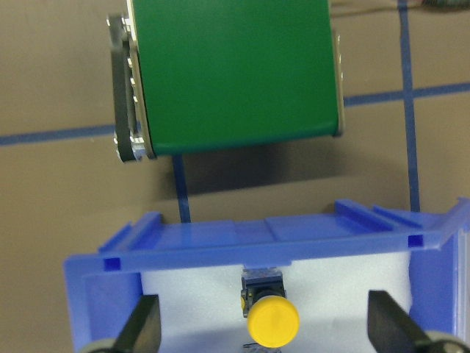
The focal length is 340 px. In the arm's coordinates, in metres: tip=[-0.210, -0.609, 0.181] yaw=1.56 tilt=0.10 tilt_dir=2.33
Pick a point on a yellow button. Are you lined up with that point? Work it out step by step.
Yellow button: at (273, 320)
Where the gripper would land: (250, 266)
Gap right in the image ≈ 0.021 m
Gap up in the image ≈ -0.053 m
Image right, in the arm's axes = (cos(yaw), sin(yaw)) = (cos(1.56), sin(1.56)) = (0.011, 1.000)
Image up, in the arm's axes = (-sin(yaw), cos(yaw)) = (-1.000, 0.011)
Move = gap right × image right + gap up × image up = 0.021 × (0.011, 1.000) + (-0.053) × (-1.000, 0.011) = (0.053, 0.020) m
New position = tip + move = (-0.210, -0.609) + (0.053, 0.020) = (-0.157, -0.589) m
Distance to move = √(0.053² + 0.020²) = 0.057 m
Lined up (within 0.02 m)? 0.057 ≥ 0.02, so no
